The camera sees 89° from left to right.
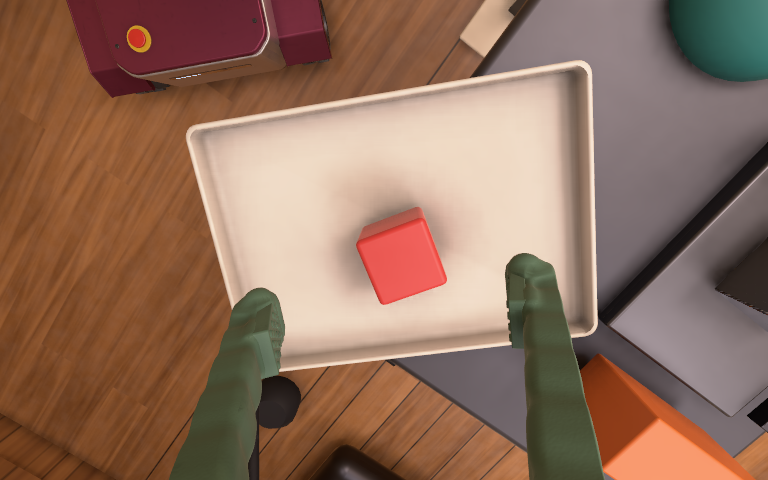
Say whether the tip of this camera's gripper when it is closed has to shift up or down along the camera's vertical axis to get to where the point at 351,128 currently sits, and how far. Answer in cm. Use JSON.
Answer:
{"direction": "up", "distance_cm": 10.7}

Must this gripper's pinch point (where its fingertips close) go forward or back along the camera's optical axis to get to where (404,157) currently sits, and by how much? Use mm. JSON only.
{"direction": "forward", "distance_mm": 122}

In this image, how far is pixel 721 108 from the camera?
28.0 cm

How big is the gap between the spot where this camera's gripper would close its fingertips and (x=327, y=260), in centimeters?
15.3

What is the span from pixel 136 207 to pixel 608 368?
122.7 cm

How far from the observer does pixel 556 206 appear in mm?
298

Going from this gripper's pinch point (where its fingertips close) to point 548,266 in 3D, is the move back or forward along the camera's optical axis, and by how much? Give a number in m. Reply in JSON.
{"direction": "back", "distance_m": 0.021}

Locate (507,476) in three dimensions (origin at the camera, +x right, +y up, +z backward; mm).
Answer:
(414, -793, -1309)

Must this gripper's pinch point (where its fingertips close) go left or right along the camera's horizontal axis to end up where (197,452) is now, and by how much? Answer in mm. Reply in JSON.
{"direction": "left", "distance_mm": 43}

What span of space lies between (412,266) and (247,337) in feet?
0.476

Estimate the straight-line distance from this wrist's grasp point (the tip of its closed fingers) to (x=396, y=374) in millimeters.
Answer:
1130

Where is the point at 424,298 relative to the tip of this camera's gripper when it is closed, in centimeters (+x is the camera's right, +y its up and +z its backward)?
(3.0, -2.3, -14.9)

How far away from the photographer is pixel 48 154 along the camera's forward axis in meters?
1.097

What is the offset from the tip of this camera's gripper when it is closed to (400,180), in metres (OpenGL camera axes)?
(0.009, 0.070, -0.126)

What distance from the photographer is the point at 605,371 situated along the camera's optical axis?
0.961 ft

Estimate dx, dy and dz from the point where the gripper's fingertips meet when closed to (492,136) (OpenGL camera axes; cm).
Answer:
(7.6, 10.1, -11.5)

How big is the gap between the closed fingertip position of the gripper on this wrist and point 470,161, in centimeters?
15.9

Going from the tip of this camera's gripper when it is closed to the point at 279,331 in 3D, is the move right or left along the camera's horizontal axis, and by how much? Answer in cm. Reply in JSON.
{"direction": "left", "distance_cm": 4.7}

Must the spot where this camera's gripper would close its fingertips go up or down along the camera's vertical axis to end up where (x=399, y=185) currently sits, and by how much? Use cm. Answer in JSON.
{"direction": "up", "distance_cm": 6.6}

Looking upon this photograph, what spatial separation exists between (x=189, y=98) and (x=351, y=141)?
0.951 meters
